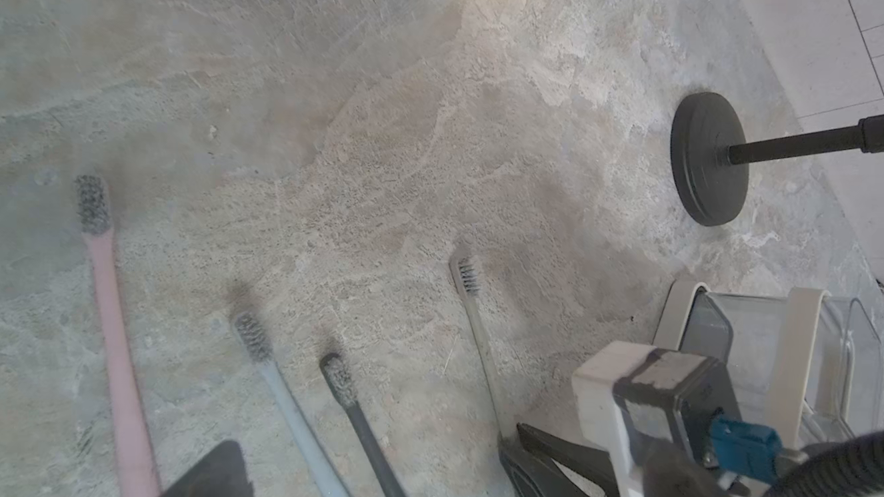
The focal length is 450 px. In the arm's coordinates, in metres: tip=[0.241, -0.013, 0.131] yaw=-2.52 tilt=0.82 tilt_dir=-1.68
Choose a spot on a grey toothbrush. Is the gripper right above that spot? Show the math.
Grey toothbrush: at (335, 373)
Going straight down, the gripper lands at: (285, 354)
Offset right in the image ≈ 0.022 m
Offset up in the image ≈ -0.011 m
Image right, in the arm's axes = (cos(yaw), sin(yaw)) = (cos(-2.52), sin(-2.52)) = (-0.813, -0.582)
Image up, in the arm's axes = (-sin(yaw), cos(yaw)) = (0.582, -0.813)
Move = offset right * image right + offset up * image up = 0.022 * (-0.813, -0.582) + (-0.011) * (0.582, -0.813) = (-0.024, -0.004) m
New position = tip + move = (0.241, -0.013) + (-0.024, -0.004) = (0.217, -0.017) m
Length of the move = sqrt((-0.024)^2 + (-0.004)^2) = 0.024 m
Lined up (within 0.02 m)? 0.024 >= 0.02, so no
